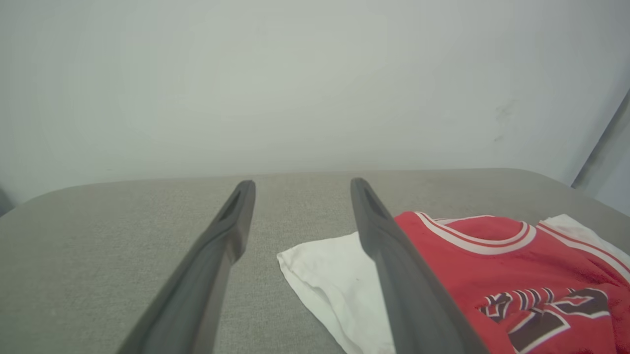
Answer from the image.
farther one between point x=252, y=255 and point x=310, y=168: point x=310, y=168
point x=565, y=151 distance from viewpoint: 847 mm
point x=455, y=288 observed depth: 229 mm
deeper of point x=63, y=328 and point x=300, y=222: point x=300, y=222
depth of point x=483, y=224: 299 mm
